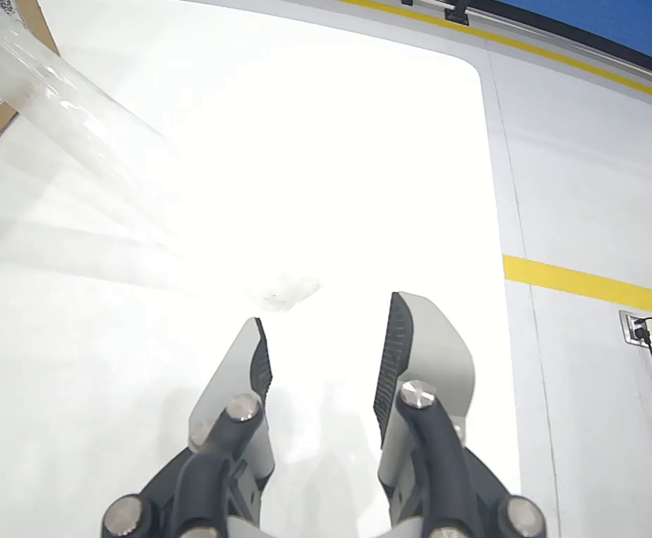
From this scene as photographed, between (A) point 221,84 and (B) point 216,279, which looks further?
(A) point 221,84

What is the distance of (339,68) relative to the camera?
36.4 cm

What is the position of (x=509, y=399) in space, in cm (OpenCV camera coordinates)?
(11.4, 8.3, 20.2)

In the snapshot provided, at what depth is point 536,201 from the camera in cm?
125.1

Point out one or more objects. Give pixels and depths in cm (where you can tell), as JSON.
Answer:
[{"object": "counter", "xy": [321, 144], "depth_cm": 30.1}, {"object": "clear strip", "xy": [73, 106]}]

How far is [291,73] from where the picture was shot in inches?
13.77

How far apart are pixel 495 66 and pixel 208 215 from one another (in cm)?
199.9

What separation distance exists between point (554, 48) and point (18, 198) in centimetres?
255.9

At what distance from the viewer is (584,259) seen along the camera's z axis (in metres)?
1.13

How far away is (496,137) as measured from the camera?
1.43 m

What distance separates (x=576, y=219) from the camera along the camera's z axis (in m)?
1.23

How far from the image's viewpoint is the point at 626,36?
180.8 centimetres

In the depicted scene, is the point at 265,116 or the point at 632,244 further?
the point at 632,244

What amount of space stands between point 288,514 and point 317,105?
0.32 meters

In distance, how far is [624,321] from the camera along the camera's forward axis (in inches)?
39.26

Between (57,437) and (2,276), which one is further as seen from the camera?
(2,276)

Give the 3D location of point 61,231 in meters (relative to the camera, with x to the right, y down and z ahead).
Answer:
(-0.176, -0.024, 0.234)

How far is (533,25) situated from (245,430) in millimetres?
2592
